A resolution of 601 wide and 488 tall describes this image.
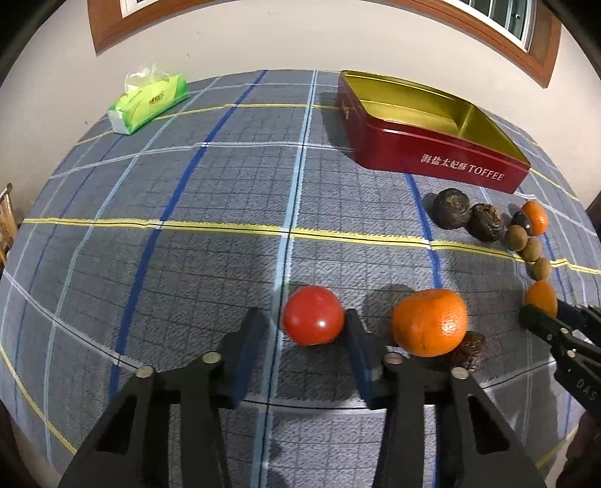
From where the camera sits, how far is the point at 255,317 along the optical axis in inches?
4.02

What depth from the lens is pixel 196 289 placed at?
13.4 cm

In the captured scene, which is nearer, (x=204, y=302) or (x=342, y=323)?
(x=342, y=323)

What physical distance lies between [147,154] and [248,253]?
20.8 cm

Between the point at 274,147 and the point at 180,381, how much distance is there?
21.0 centimetres

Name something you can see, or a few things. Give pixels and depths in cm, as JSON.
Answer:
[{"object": "tomato", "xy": [313, 315], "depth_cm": 10.2}]

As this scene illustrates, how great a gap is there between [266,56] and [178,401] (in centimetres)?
58.3

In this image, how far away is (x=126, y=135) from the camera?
0.849ft

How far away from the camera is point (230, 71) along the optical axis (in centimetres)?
38.3

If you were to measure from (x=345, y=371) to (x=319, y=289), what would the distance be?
48 mm

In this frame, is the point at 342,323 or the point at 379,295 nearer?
the point at 342,323

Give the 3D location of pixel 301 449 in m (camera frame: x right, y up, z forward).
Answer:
(0.000, -0.102, 0.089)

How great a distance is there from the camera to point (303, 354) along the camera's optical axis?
4.59 inches

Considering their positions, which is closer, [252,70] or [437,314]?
[437,314]

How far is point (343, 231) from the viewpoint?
0.16 meters

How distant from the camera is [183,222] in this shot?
0.529 ft

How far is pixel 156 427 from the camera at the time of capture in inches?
1.76

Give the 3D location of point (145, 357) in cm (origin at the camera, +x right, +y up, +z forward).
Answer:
(-9.7, -6.5, 10.9)
